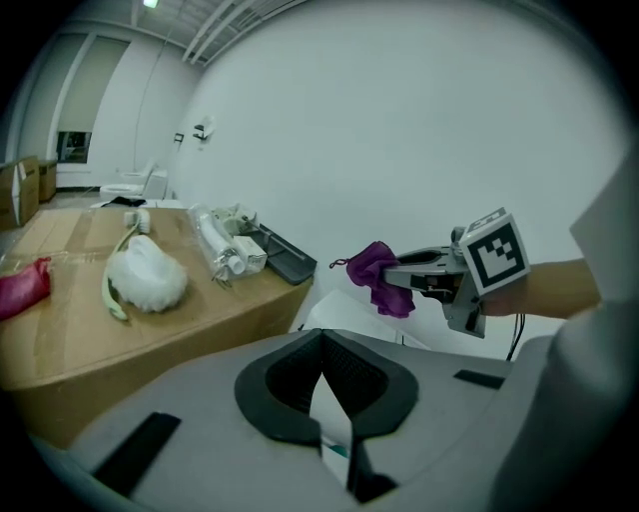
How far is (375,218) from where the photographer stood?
0.371 meters

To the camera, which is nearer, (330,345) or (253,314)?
(330,345)

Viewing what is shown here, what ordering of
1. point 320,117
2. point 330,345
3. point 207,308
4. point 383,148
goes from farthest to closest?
point 320,117
point 383,148
point 207,308
point 330,345

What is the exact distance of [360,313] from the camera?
27.5cm

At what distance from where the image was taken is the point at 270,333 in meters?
0.421

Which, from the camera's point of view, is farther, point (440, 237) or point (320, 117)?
point (320, 117)

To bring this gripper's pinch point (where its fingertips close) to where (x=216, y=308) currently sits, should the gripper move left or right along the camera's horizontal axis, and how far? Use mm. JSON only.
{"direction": "left", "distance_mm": 196}

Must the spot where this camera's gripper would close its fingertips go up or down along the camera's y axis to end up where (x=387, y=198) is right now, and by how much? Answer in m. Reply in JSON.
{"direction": "up", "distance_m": 0.197}

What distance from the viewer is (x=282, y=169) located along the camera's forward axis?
1.635 feet

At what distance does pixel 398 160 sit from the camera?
322mm

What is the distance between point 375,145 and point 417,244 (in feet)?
0.933

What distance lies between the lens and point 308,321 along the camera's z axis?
243 mm

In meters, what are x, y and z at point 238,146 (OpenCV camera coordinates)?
(-0.422, -0.560, 0.621)

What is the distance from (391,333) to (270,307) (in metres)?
0.265

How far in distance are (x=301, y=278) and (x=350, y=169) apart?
1.114ft

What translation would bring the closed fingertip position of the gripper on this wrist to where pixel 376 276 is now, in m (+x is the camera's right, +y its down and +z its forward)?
(0.084, -0.019, 0.126)

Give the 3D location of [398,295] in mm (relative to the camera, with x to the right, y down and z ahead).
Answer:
(132, 68, 233)

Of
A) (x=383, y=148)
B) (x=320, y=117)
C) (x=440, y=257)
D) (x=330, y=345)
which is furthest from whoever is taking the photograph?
(x=320, y=117)

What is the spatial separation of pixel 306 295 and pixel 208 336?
331 millimetres

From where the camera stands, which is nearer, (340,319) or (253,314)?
(340,319)

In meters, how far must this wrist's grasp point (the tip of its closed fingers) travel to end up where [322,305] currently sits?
0.151

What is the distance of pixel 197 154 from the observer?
0.898m

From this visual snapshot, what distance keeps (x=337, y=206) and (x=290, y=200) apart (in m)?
0.179

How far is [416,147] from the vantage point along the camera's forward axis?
29.4cm

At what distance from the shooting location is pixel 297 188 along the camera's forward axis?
476 millimetres

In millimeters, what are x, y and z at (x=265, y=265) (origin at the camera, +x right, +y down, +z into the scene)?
(-166, 31, 439)

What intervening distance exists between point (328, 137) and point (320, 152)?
0.055 meters
